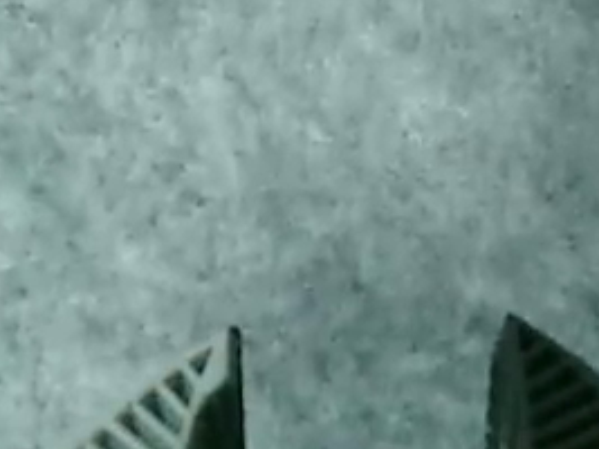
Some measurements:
[INFO] depth reading for the spot at pixel <535, 90>: 15.0 centimeters
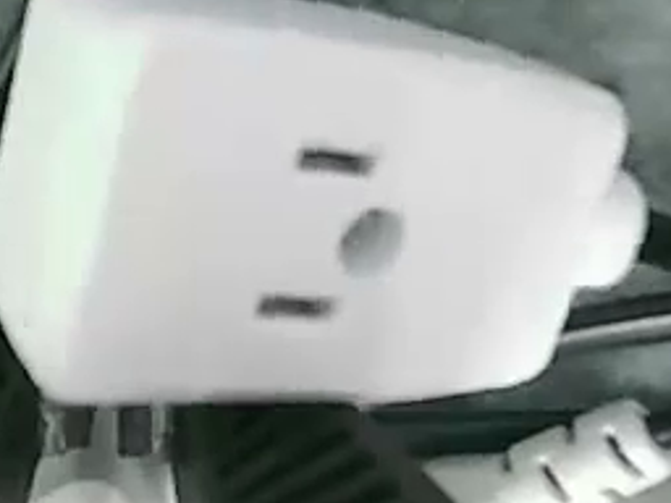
[INFO] depth reading for the spot at pixel <470, 37>: 10.9 centimeters
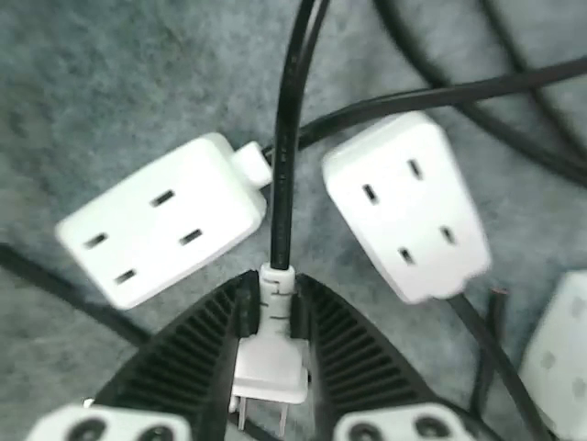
[INFO] depth reading for the white two-prong plug at <271, 362>: 12.6 centimeters
